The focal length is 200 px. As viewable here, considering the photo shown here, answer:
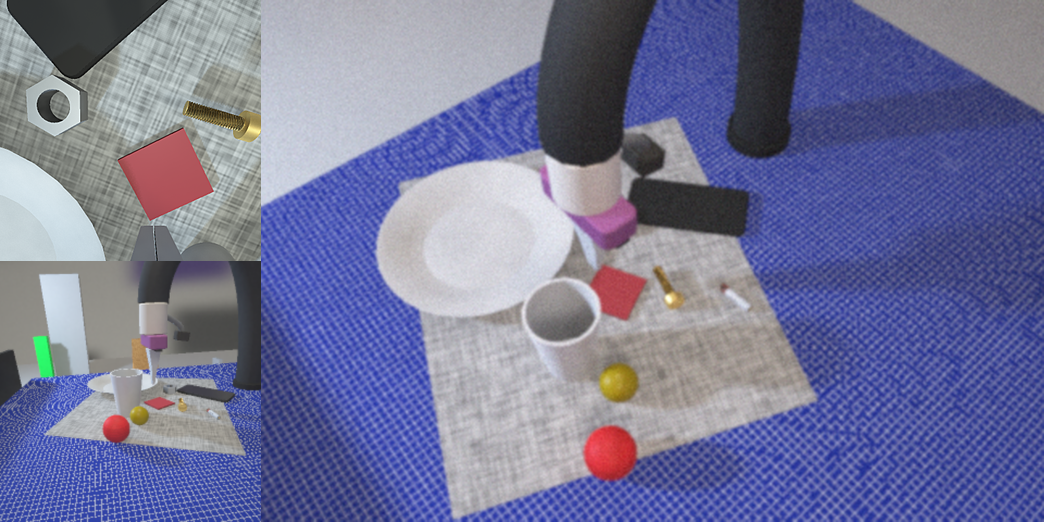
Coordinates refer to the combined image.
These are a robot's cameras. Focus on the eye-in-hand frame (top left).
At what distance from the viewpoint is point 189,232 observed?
177 millimetres

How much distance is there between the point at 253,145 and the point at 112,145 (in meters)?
0.119

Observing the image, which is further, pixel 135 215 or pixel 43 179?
pixel 135 215

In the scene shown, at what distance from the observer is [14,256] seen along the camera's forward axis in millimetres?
189

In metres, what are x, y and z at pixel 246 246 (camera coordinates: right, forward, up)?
(0.105, 0.175, -0.106)

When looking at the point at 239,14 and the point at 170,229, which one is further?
the point at 170,229

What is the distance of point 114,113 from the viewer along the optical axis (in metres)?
0.166

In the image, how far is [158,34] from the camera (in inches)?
6.09

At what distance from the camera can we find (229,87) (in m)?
0.156

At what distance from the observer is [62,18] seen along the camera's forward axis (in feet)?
0.495

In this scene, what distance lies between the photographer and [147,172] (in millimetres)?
167

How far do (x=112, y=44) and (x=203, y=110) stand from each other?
8.4 centimetres

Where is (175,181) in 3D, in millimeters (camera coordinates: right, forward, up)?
(38, 166, -43)

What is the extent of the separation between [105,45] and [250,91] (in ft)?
0.393

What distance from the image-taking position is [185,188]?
0.547ft

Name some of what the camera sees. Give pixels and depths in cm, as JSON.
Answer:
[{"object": "tile", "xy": [166, 174], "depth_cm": 16.6}, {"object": "nut", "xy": [43, 105], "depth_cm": 15.8}, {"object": "bolt", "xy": [241, 125], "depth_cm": 14.4}]

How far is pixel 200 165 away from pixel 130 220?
80 mm
